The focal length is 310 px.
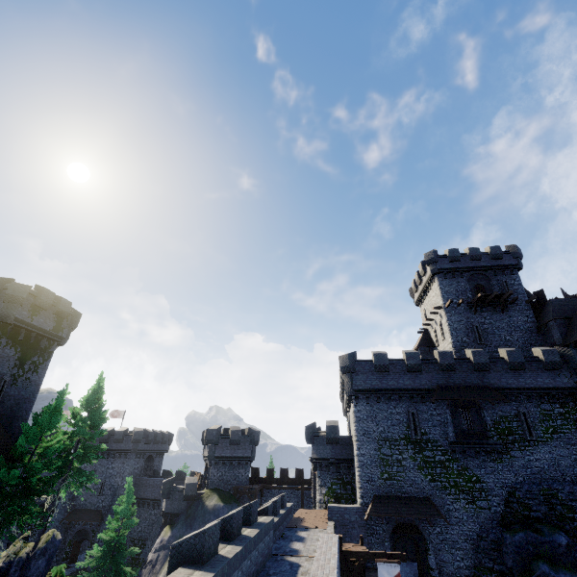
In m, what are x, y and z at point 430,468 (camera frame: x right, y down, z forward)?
(12.03, 15.28, 25.51)

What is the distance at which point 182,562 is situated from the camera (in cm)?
999

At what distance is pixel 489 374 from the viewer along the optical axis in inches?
1096

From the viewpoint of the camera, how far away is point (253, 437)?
40.7 m

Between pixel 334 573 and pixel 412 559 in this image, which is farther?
pixel 412 559

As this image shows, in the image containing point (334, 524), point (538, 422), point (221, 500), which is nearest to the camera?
point (334, 524)

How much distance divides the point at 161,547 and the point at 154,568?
1.69 meters

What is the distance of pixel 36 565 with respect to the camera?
74.9 ft

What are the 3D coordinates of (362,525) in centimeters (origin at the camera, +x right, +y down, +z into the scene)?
(597, 1914, 2434)

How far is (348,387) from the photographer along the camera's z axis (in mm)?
29220

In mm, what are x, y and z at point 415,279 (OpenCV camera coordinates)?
(19165, -1264, 45761)

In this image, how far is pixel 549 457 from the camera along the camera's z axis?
2463 centimetres

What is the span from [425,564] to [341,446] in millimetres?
10704

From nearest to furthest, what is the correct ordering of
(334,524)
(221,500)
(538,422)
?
1. (334,524)
2. (538,422)
3. (221,500)

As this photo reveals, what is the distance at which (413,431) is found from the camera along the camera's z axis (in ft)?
88.2

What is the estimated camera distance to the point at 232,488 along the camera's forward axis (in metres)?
38.0

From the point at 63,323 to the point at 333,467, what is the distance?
3153 cm

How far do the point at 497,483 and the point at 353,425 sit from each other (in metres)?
12.0

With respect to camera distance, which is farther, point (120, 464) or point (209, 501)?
point (120, 464)

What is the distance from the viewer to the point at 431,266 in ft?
132

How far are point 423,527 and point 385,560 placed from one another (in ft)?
36.9

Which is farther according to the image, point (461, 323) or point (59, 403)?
point (461, 323)

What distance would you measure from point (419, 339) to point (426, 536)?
78.4 ft
